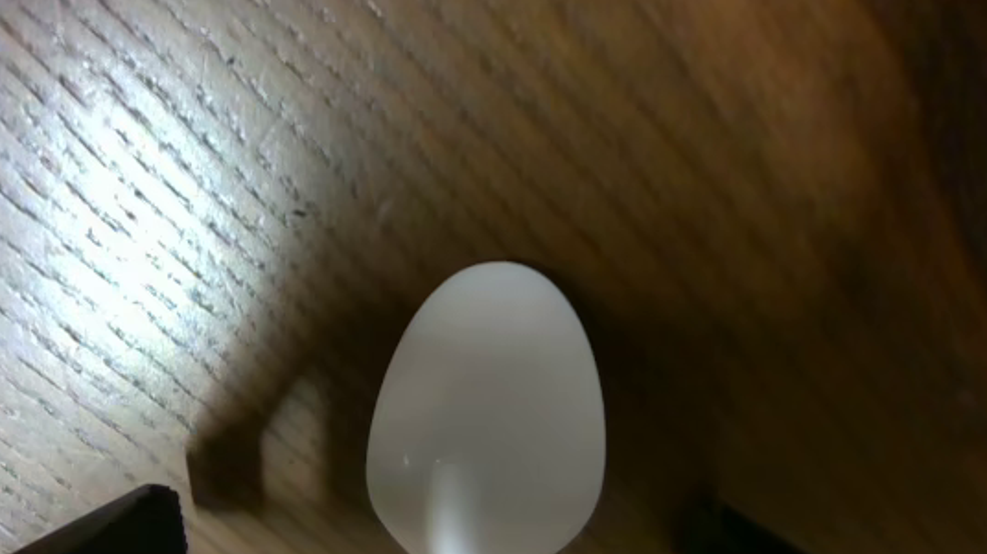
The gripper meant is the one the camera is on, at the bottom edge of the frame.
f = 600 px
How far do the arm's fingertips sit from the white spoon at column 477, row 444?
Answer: 2.5cm
